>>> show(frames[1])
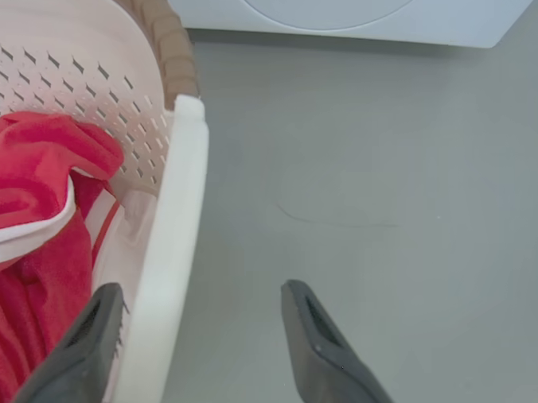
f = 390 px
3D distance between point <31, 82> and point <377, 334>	21.3cm
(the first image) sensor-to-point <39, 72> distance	17.0cm
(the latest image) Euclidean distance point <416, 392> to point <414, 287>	5.5cm
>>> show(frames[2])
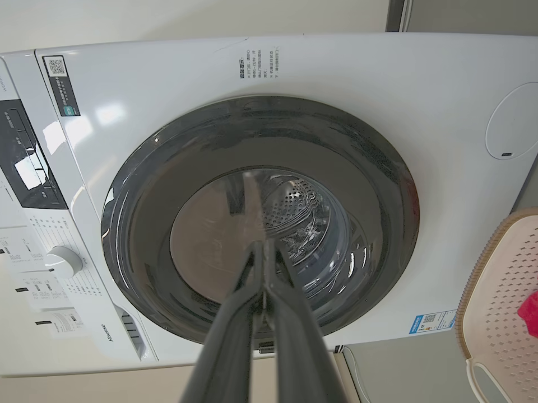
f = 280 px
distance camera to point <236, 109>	34.5cm
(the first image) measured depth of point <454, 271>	22.9cm
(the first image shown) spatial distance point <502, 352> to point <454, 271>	4.8cm
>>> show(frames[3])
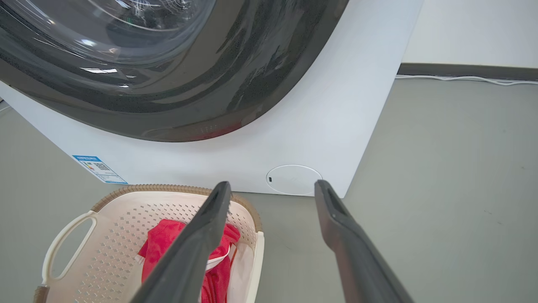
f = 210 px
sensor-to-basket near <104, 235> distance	36.4cm
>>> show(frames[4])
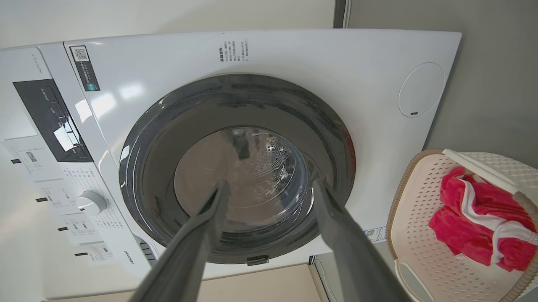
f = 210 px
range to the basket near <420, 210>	48.8cm
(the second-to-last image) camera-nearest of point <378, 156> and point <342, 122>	point <342, 122>
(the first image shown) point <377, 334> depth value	21.4cm
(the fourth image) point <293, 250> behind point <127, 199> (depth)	22.9cm
